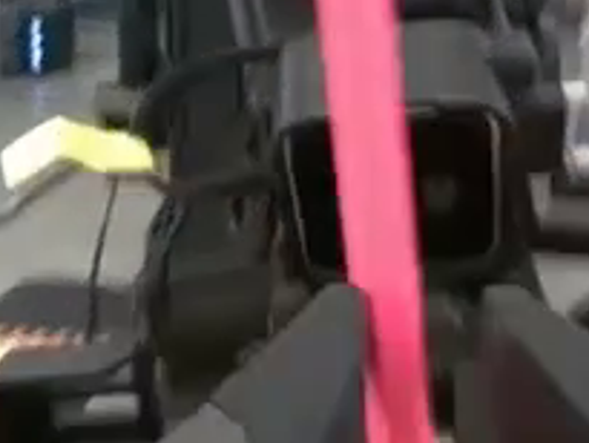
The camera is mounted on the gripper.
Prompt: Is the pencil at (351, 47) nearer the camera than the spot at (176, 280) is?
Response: yes

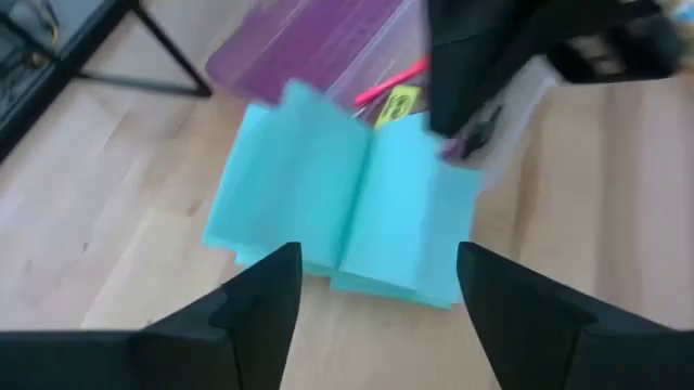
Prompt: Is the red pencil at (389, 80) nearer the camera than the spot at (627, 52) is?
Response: no

